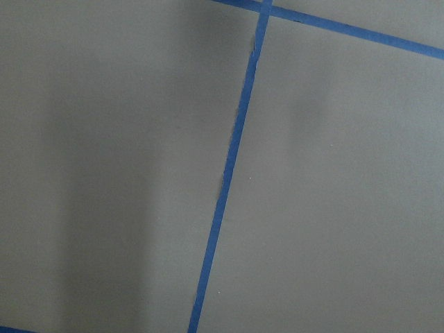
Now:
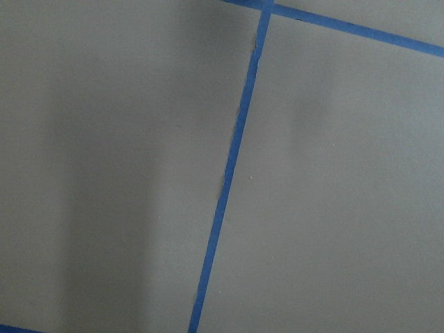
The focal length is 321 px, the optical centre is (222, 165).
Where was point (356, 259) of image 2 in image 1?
[354, 259]
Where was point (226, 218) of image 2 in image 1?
[225, 219]
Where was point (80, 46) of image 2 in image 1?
[79, 48]
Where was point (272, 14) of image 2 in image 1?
[270, 16]
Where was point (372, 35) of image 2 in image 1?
[370, 37]
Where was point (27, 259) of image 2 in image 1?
[26, 260]
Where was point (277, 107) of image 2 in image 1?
[276, 108]
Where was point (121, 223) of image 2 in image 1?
[121, 223]
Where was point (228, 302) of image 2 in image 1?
[227, 303]
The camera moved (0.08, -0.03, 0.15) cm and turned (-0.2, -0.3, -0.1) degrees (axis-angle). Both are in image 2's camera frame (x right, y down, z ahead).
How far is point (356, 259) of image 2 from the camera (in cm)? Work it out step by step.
In image 1: (354, 259)
Lens distortion: small
Without the rotation = (354, 259) rotated by (0.2, 0.3, 0.1) degrees = (356, 258)
Parallax in y = 258 - 259 = -1 px, too small to triangulate
Depth ≈ 36.3 cm
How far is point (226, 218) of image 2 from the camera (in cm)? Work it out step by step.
In image 1: (225, 219)
Lens distortion: small
Without the rotation = (225, 219) rotated by (0.2, 0.3, 0.1) degrees = (227, 218)
Parallax in x = 227 - 226 = 1 px, too small to triangulate
Depth ≈ 35.2 cm
